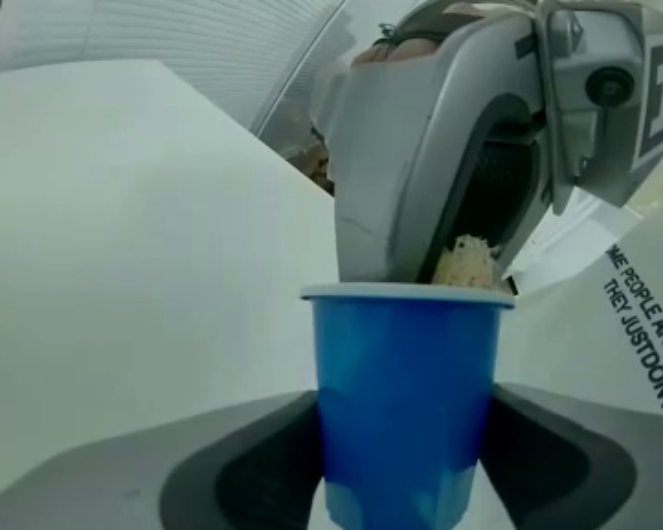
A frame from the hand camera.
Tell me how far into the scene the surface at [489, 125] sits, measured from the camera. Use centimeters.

About 6.3 centimeters from the camera.

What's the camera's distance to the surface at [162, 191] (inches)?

The surface at [162, 191] sits about 10.9 inches away.

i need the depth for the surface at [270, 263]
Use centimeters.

The camera is 30.8 centimeters from the surface at [270, 263].

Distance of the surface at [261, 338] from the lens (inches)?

9.7 inches or so.

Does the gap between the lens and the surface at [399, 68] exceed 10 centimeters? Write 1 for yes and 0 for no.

0

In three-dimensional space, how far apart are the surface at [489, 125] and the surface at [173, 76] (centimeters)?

I get 56.7 centimeters.

